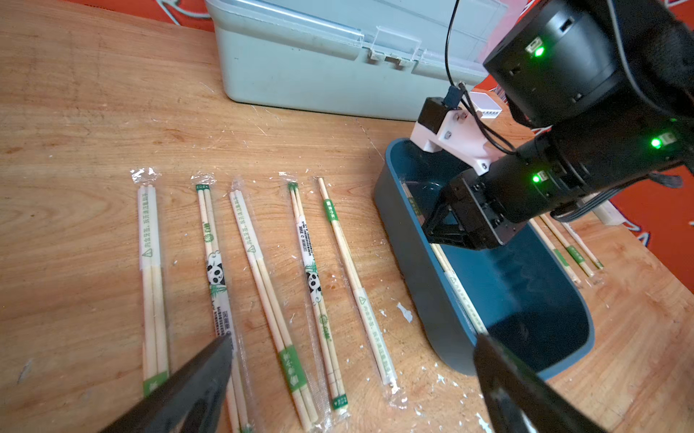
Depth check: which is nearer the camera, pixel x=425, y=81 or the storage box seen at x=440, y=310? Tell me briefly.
It looks like the storage box seen at x=440, y=310 is nearer.
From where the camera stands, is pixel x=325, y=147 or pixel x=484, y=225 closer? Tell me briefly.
Closer: pixel x=484, y=225
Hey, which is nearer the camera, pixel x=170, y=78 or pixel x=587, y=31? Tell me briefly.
Pixel x=587, y=31 is in front.
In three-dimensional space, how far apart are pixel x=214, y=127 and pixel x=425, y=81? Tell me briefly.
Around 30.5 centimeters.
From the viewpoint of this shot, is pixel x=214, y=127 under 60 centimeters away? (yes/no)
Yes.
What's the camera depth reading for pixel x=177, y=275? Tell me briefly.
About 19.0 centimeters from the camera.
